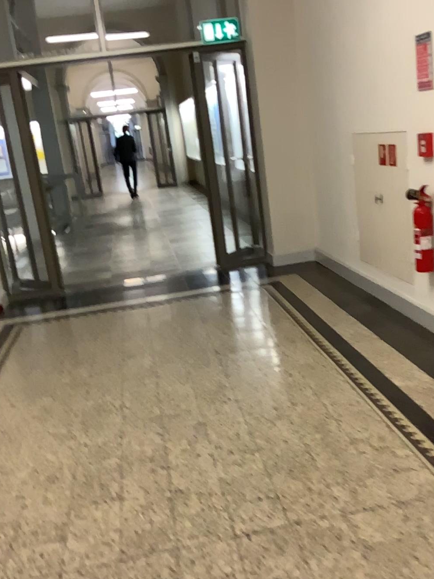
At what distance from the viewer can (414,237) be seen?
436 centimetres

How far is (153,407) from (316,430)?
960 mm

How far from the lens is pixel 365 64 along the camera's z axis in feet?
15.5

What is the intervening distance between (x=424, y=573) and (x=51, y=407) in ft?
7.87

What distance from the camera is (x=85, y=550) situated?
2441 millimetres

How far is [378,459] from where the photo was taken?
110 inches

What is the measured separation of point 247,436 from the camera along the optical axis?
316 cm

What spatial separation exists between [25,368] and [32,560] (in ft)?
7.74

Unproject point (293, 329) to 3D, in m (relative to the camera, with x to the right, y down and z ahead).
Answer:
(0.53, 0.27, 4.76)

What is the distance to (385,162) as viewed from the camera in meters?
4.67

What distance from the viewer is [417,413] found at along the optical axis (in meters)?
3.17

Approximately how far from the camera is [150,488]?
9.22 feet

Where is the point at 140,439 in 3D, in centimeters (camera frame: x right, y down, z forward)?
(-37, 72, 329)

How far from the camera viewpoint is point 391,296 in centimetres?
494

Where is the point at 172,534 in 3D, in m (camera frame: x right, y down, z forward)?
(-0.16, 0.88, 2.47)
